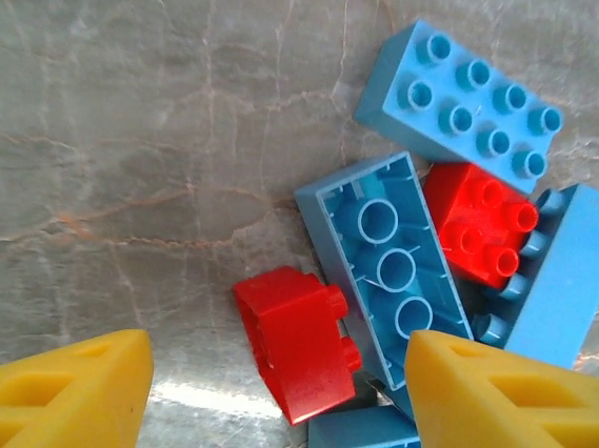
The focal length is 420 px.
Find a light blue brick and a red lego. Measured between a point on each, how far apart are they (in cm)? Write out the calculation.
Light blue brick: at (538, 319), depth ≈ 12.7 cm
Red lego: at (291, 313), depth ≈ 10.3 cm
Difference across the image ≈ 7.8 cm
Depth difference = 12.7 − 10.3 = 2.4 cm
Straight-line distance = √(difference across the image² + depth difference²) = √(7.8² + 2.4²) = 8.2 cm
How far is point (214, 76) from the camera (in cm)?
12.7
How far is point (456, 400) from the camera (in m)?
0.07
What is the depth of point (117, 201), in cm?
12.0
